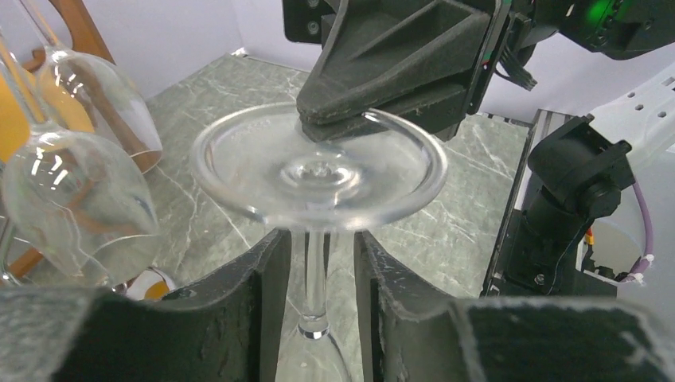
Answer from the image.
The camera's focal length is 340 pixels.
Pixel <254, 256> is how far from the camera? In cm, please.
Its depth is about 10.6 centimeters.
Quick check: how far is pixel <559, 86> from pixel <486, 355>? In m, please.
Roughly 0.700 meters in a straight line.
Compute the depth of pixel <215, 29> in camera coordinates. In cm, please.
Approximately 79.5 centimeters.
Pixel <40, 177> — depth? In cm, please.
I'd estimate 17.8 centimeters.
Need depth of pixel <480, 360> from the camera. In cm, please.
3.1 centimeters, roughly.
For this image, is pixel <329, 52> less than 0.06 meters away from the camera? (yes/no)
No.
